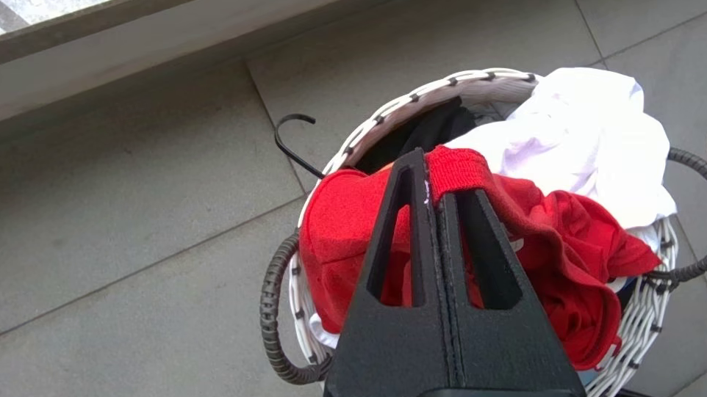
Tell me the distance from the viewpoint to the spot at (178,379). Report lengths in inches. 28.6 inches
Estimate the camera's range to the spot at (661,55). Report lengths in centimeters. 88.0 centimeters
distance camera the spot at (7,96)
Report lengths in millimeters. 578 millimeters
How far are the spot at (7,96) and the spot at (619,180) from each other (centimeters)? 67.9 centimeters
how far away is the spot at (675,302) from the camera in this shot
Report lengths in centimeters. 84.3 centimeters
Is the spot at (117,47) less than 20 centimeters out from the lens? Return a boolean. false
